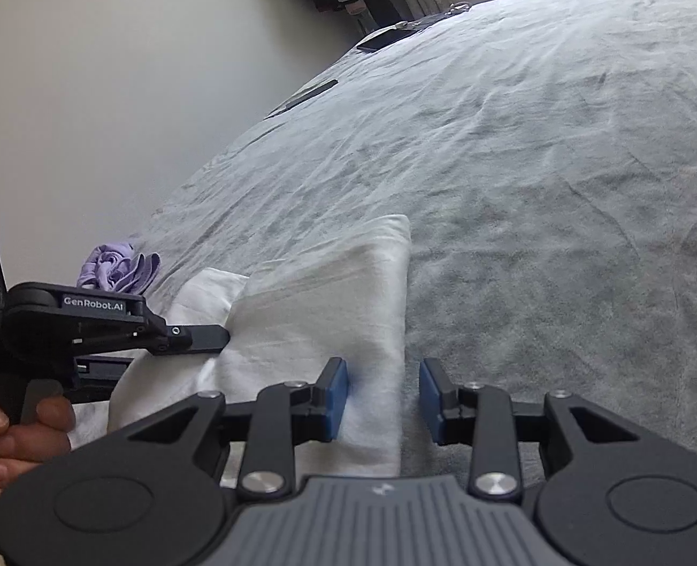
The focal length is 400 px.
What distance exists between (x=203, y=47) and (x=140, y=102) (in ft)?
1.428

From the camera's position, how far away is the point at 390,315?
183 mm

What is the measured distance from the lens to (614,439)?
0.205 feet

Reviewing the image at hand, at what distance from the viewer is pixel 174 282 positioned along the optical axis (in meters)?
0.432

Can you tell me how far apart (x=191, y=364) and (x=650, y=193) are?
28.2 centimetres

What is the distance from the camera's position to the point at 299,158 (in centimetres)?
52.6

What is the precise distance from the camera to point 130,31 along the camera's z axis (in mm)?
1287

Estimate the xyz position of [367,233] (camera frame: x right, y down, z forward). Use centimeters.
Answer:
(1.0, -2.8, 22.3)

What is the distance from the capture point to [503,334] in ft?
0.518

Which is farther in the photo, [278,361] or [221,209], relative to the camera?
[221,209]

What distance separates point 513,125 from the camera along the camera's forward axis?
0.287 meters

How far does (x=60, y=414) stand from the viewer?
0.170 metres

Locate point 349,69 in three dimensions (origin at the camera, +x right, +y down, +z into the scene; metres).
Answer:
(-0.008, -0.647, 1.089)

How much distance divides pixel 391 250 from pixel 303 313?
0.057m

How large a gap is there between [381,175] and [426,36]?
2.827 feet

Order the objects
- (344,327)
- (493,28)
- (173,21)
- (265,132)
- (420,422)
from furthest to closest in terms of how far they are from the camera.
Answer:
1. (173,21)
2. (265,132)
3. (493,28)
4. (344,327)
5. (420,422)

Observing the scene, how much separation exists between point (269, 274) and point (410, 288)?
9.8 cm

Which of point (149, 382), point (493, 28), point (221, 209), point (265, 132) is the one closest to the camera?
point (149, 382)

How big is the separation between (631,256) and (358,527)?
163 millimetres

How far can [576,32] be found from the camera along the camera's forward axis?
0.408m

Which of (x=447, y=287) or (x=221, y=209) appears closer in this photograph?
(x=447, y=287)

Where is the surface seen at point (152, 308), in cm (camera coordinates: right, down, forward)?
(-22.4, 3.0, 41.6)
